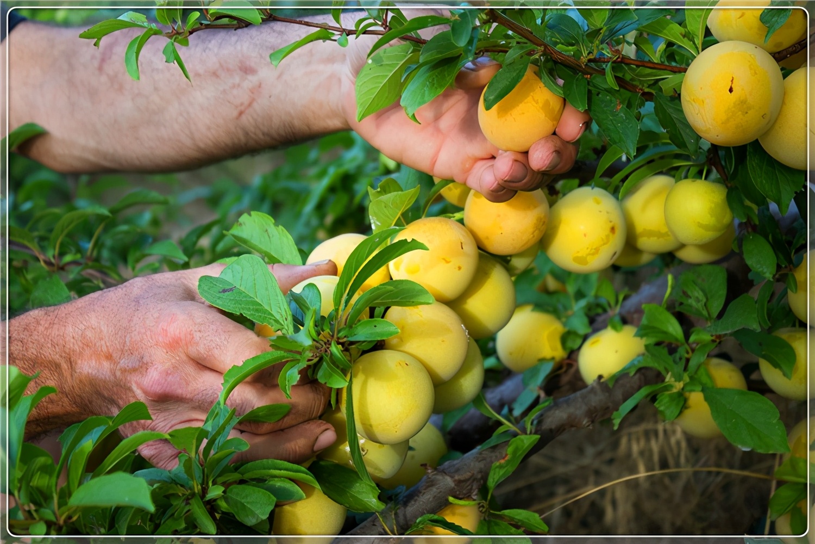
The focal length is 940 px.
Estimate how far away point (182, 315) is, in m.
0.492
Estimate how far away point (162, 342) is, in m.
0.494
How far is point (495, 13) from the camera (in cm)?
45.0
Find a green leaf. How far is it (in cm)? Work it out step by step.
Location: (249, 292)
Opposite edges: (202, 276), (291, 315)
Apparent size = sqrt((291 - 202)^2 + (315 - 276)^2) = 97 px
Actual size ≈ 4.8 cm
Depth = focal length * actual size / apparent size = 940 * 4.8 / 97 = 46.5 cm
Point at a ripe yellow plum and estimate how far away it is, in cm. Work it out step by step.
Location: (732, 93)
Opposite edges: (703, 137), (760, 48)
Apparent size = sqrt((760 - 703)^2 + (137 - 48)^2) = 106 px
Actual size ≈ 5.3 cm
Depth = focal length * actual size / apparent size = 940 * 5.3 / 106 = 47.0 cm
